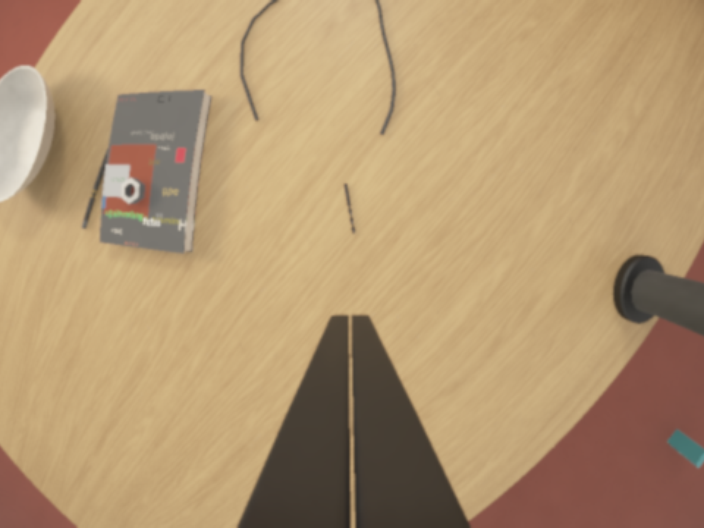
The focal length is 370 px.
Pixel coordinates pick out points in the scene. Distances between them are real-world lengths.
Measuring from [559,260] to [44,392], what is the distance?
78.2 centimetres

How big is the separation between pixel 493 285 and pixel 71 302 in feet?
1.820

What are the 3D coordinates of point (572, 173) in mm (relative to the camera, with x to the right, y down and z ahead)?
(262, -107, 376)

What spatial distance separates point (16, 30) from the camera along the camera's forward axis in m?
1.062

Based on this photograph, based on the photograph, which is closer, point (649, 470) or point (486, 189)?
point (486, 189)

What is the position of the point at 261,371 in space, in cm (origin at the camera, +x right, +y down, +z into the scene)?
(-10.6, 12.7, 41.3)

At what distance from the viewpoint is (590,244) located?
385mm

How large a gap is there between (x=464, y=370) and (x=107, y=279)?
18.10 inches

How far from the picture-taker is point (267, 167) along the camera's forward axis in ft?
1.267

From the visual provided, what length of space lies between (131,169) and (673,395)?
2.068 meters

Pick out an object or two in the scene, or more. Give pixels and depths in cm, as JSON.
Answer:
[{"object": "bowl", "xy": [13, 134], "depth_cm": 38.1}, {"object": "nut", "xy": [128, 188], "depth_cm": 36.4}, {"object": "book", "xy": [162, 163], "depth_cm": 36.6}, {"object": "pen", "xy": [94, 192], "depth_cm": 38.8}]

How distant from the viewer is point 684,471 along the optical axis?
1.236m

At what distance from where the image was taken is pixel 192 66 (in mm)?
374

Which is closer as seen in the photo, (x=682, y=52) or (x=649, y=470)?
(x=682, y=52)

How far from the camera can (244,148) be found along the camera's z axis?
38.4 cm

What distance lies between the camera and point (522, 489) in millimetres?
1243

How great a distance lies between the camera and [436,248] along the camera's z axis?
391mm

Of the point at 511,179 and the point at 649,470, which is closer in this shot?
the point at 511,179
